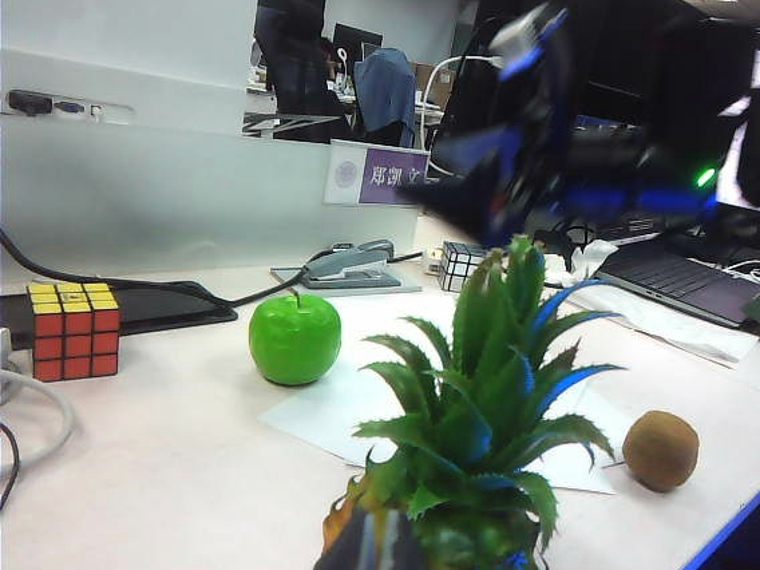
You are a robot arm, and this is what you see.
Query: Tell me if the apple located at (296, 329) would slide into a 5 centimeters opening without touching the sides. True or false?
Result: False.
